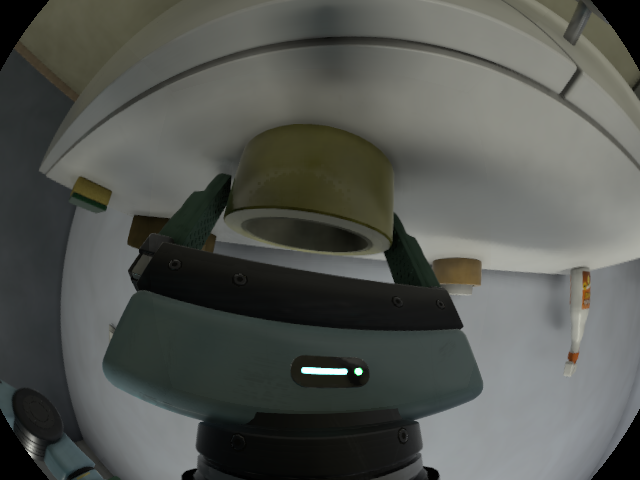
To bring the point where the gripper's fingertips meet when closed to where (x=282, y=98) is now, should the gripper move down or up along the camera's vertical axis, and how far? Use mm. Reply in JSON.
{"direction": "up", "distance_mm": 36}

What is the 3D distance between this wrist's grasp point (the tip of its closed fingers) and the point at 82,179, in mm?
321

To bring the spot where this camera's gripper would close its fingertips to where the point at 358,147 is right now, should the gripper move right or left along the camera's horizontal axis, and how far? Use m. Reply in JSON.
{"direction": "right", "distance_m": 0.026}

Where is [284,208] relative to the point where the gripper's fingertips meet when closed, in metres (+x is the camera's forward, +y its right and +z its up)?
(-0.065, -0.006, -0.013)

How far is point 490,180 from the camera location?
106 millimetres

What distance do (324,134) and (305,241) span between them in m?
0.096

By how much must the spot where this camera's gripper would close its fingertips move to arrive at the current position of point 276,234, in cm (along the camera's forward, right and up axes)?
(1.4, -2.5, -2.2)

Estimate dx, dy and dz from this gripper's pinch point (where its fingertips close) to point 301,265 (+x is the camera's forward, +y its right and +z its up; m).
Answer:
(0.340, -0.034, -0.083)

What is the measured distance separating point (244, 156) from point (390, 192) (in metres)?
0.082

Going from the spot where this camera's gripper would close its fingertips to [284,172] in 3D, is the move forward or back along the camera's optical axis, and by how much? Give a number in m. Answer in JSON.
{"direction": "back", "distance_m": 0.061}

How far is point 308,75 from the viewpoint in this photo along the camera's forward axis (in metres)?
0.067

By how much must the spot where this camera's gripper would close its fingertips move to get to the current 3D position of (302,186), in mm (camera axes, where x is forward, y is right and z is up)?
(-64, 1, -4)

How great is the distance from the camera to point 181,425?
421 mm

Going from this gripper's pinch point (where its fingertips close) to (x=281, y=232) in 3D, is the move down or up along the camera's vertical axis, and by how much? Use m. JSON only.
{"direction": "down", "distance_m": 0.020}

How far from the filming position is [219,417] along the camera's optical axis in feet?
0.098

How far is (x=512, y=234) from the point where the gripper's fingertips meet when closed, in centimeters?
22.8

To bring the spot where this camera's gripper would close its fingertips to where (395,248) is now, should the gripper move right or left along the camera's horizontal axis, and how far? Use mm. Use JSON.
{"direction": "right", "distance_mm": 56}

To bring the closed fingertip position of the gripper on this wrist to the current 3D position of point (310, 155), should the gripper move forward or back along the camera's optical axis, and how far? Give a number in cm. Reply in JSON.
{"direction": "back", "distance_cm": 6.0}

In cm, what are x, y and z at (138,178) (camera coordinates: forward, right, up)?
(17.1, -19.6, 6.6)

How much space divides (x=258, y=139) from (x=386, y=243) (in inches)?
3.51
